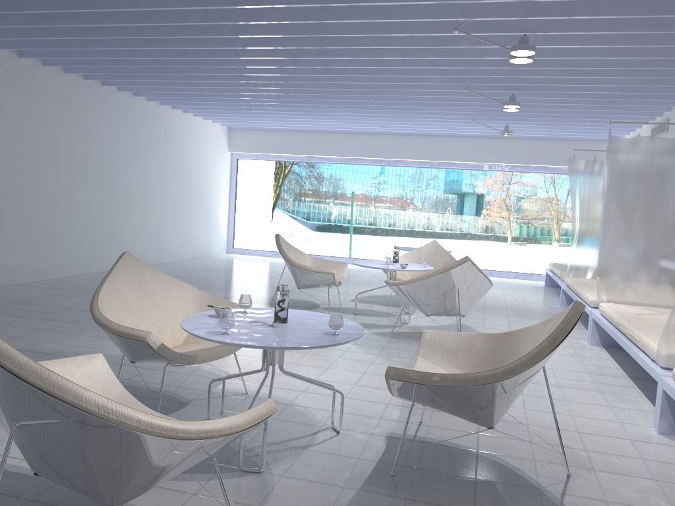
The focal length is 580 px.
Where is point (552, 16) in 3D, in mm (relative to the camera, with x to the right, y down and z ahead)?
(1459, -1602, 3962)

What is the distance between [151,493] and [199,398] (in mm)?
1051

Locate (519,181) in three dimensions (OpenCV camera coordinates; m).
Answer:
(3.66, -1.44, 11.79)

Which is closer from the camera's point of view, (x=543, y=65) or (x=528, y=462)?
(x=528, y=462)

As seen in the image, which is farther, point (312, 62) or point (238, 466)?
point (312, 62)

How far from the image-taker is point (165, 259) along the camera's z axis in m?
9.50

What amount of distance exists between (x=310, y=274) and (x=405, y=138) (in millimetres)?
5511

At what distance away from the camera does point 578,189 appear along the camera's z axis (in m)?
7.26

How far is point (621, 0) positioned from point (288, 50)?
2886 millimetres

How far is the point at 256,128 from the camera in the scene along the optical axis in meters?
11.2

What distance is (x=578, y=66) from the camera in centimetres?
523

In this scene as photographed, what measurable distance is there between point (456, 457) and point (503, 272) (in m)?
8.17

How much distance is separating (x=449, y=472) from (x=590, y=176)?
18.9ft

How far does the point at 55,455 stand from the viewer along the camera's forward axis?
156 centimetres

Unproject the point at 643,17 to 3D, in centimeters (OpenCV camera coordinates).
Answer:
(216, -167, 414)

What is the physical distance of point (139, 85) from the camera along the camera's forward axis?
7504 mm

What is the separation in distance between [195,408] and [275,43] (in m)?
3.43

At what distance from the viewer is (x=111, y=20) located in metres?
4.80

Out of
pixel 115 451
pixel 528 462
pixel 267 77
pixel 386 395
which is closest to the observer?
pixel 115 451

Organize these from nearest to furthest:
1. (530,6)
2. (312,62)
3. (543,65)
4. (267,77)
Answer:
(530,6) → (543,65) → (312,62) → (267,77)

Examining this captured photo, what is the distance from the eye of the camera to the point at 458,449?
2.71 meters

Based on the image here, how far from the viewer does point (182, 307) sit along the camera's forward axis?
3410 millimetres

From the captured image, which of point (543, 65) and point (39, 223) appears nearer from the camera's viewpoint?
point (543, 65)
